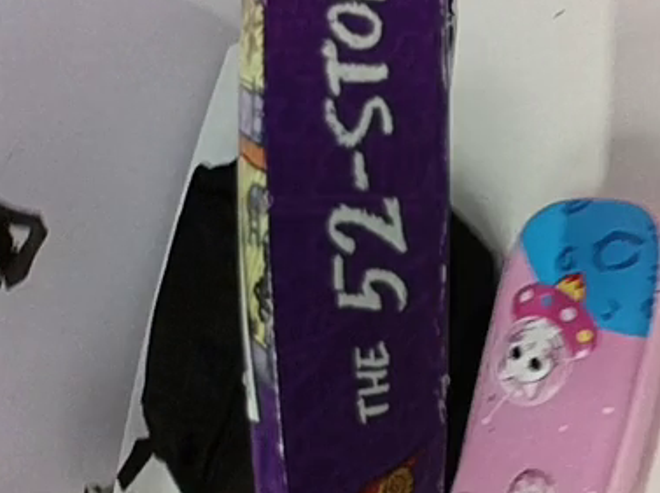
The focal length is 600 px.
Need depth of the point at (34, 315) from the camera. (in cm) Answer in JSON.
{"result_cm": 75.9}
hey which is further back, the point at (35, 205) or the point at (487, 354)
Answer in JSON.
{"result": "point at (35, 205)"}
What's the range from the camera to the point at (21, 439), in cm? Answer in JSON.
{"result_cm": 73.6}
